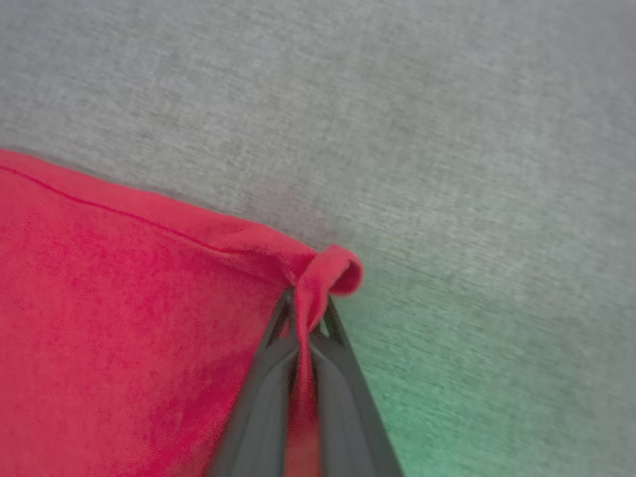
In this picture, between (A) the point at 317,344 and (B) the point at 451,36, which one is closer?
(A) the point at 317,344

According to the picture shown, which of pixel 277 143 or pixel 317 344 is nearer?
pixel 317 344

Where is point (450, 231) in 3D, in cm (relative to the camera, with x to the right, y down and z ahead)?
(4.4, -0.2, 11.3)

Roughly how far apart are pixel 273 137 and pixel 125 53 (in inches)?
2.46

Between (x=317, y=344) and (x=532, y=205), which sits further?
(x=532, y=205)

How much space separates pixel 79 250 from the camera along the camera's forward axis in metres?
0.09

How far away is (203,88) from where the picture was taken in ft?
0.37

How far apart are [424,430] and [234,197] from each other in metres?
0.10

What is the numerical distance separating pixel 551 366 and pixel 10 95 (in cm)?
20.8

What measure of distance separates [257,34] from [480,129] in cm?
8.8

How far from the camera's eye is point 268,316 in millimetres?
96

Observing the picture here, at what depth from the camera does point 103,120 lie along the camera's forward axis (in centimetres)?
10.6

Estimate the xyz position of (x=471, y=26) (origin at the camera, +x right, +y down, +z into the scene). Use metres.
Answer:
(0.060, -0.083, 0.129)

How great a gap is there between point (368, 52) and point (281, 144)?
4.9cm

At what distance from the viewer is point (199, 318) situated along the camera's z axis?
9.4 cm

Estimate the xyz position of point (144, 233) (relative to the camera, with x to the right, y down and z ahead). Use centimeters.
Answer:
(-5.2, -0.1, 9.5)

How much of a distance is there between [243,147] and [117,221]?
4.6 cm

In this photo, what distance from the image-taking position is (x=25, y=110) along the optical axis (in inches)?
4.10

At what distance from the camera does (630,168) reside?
0.13 m

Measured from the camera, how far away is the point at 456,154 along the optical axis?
11.8 cm

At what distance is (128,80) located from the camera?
0.11 meters
